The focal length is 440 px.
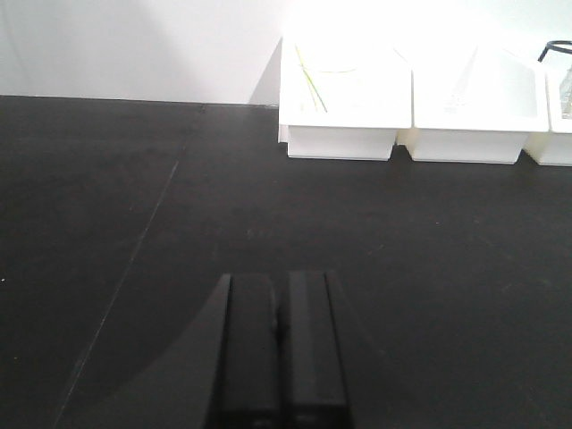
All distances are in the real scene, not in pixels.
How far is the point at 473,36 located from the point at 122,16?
1.754 feet

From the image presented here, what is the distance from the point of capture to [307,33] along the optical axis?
0.685 metres

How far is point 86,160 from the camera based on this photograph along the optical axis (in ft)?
1.788

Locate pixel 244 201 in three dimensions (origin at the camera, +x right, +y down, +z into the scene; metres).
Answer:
(-0.033, 0.006, 0.470)

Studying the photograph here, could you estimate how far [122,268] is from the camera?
37.3cm

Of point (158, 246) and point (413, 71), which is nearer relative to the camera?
point (158, 246)

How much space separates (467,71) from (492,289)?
17.34 inches

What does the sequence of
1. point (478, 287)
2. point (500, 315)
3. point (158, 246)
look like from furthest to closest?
point (158, 246)
point (478, 287)
point (500, 315)

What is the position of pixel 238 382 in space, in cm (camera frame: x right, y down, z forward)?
(-0.7, 3.3, 7.8)

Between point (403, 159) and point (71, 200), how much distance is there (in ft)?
1.289

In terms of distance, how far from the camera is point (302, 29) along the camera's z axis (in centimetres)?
68.3

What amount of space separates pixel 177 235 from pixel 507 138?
1.321ft

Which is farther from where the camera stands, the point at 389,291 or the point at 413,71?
the point at 413,71

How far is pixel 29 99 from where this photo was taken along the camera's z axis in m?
0.722

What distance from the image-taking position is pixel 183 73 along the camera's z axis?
0.719m

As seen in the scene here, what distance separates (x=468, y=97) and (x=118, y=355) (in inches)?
24.58

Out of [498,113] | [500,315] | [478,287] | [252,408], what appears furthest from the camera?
[498,113]

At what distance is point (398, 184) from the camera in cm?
50.7

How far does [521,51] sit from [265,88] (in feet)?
1.295

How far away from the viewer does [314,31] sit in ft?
2.244

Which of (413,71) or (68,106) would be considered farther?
(68,106)

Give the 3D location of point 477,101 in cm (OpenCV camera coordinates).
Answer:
(30.5, -14.4, 67.3)

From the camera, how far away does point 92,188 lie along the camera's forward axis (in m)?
0.486
